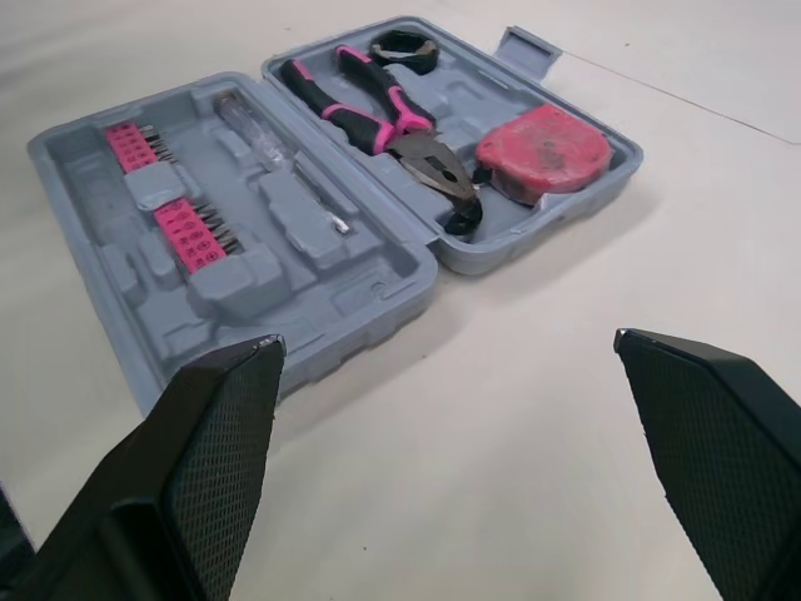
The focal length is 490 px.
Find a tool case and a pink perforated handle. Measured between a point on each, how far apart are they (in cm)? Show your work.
Tool case: at (309, 284), depth ≈ 20.0 cm
Pink perforated handle: at (184, 231), depth ≈ 20.8 cm
Gap across the image ≈ 6.0 cm
Depth gap = 20.8 − 20.0 = 0.8 cm
Straight-line distance = √(gap across the image² + depth gap²) = √(6.0² + 0.8²) = 6.1 cm
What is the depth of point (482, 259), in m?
0.205
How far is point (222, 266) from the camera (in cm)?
19.5
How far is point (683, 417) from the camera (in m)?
0.079
